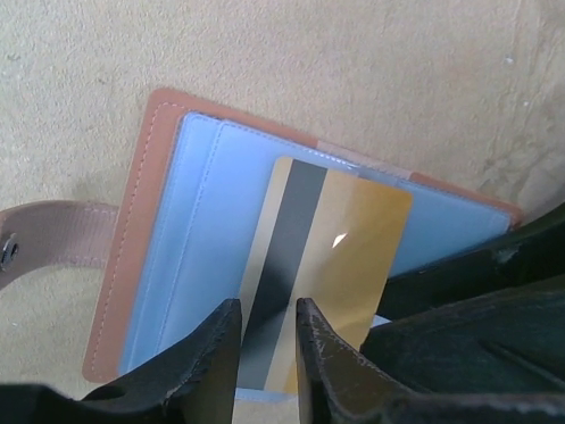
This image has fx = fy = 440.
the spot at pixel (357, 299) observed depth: 165 mm
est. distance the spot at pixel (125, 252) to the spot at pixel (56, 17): 75 mm
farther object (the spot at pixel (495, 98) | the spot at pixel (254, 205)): the spot at pixel (495, 98)
